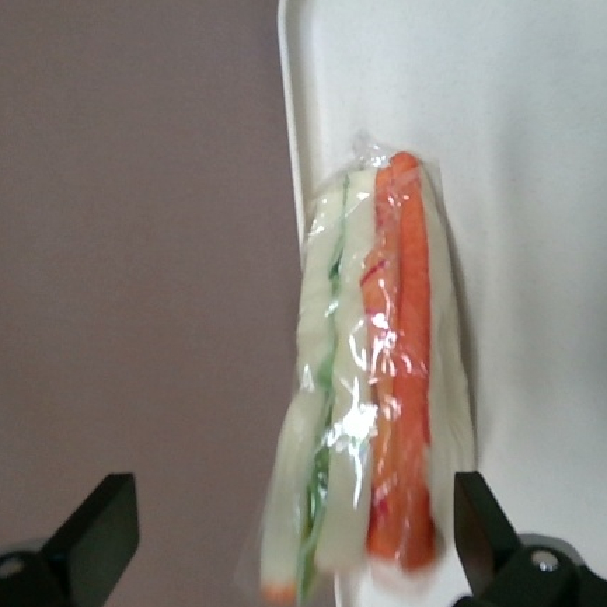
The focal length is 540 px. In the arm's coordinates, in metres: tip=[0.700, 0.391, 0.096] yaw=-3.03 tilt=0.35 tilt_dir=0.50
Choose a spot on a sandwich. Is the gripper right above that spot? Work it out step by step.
Sandwich: pixel (369, 376)
Where the gripper would land: (325, 441)
Offset right in the image ~ 0.011 m
Offset up in the image ~ 0.019 m
Image right, in the arm's axes = (cos(yaw), sin(yaw)) = (cos(-3.03), sin(-3.03)) = (-0.994, -0.111)
Image up, in the arm's axes = (-sin(yaw), cos(yaw)) = (0.111, -0.994)
Move = offset right * image right + offset up * image up = 0.011 * (-0.994, -0.111) + 0.019 * (0.111, -0.994) = (-0.009, -0.020) m
Target = tip + move = (0.700, 0.391) + (-0.009, -0.020) = (0.691, 0.371) m
Length of the move = sqrt((-0.009)**2 + (-0.020)**2) = 0.022 m
Lined up (within 0.02 m)? 0.022 >= 0.02, so no
